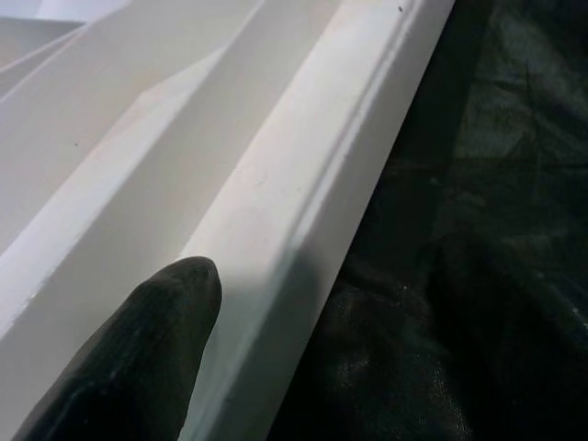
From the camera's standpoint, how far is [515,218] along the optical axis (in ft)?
0.386

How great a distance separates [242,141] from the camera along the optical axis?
0.141 m

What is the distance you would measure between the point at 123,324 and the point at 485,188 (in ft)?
0.390

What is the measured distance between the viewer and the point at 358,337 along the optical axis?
104mm

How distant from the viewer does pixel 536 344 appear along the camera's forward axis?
67mm

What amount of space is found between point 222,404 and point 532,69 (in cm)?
17.1

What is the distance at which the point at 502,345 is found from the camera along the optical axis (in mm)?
75

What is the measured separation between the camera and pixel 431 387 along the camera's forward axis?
90mm

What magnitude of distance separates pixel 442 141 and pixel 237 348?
4.27 inches

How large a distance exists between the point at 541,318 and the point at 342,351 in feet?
0.170

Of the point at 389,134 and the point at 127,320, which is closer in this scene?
the point at 127,320

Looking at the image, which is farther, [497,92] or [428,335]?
[497,92]

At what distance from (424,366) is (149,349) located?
0.219ft

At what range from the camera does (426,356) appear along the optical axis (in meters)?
0.095

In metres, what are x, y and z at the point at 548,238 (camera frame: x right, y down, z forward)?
(0.075, 0.005, 0.111)

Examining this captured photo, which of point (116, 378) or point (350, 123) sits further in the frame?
point (350, 123)

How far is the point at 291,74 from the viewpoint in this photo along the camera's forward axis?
0.555ft

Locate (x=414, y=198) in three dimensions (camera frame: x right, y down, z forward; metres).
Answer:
(0.040, -0.007, 0.126)

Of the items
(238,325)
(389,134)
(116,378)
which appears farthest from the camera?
(389,134)

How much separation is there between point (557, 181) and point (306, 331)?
99 millimetres

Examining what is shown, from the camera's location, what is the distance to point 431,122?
14.8cm

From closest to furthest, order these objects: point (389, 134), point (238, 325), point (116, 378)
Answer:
1. point (116, 378)
2. point (238, 325)
3. point (389, 134)

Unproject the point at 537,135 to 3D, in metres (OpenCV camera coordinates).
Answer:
(0.090, -0.032, 0.138)
